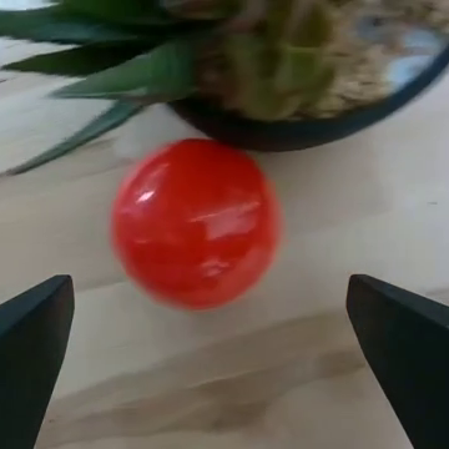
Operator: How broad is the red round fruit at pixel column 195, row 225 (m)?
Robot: ~0.050 metres
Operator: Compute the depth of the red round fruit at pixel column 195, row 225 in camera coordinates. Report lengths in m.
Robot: ~0.117 metres
